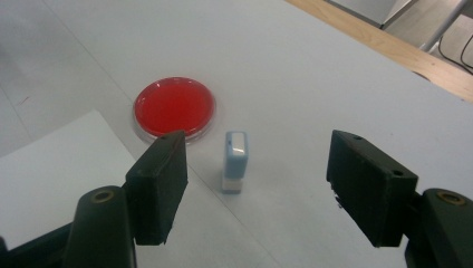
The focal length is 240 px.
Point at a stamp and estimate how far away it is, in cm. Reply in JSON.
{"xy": [234, 161], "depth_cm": 15.8}
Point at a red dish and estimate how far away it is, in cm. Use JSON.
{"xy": [174, 106], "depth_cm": 23.5}
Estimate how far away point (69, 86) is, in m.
0.26
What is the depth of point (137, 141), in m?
0.23
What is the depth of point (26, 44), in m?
0.29
